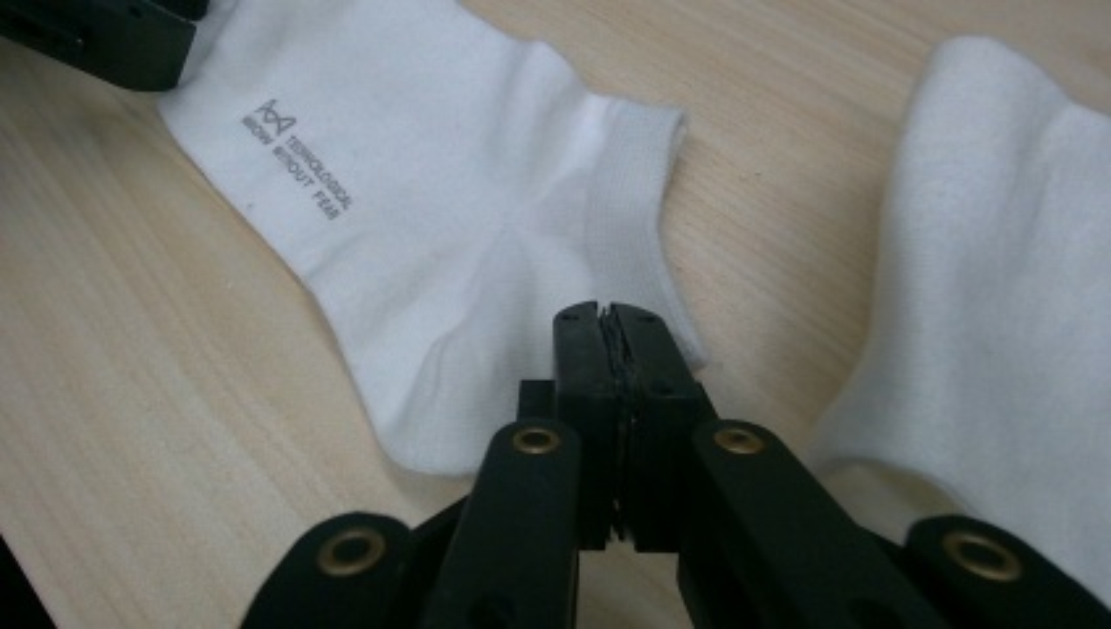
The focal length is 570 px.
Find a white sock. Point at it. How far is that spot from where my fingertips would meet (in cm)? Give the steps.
Where the fingertips would meet: pixel (599, 347), depth: about 11.2 cm
White sock: pixel (446, 182), depth: about 13.4 cm
Ahead = object depth - fingertip depth = 13.4 - 11.2 = 2.2 cm
Right of the fingertips: about -3.4 cm
Down from the fingertips: about -3.8 cm
Distance = sqrt(ahead^2 + right^2 + down^2) = sqrt(2.2^2 + (-3.4)^2 + (-3.8)^2) = 5.6 cm
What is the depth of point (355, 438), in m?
0.11
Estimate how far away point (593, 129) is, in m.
0.13
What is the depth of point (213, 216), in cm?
13.8
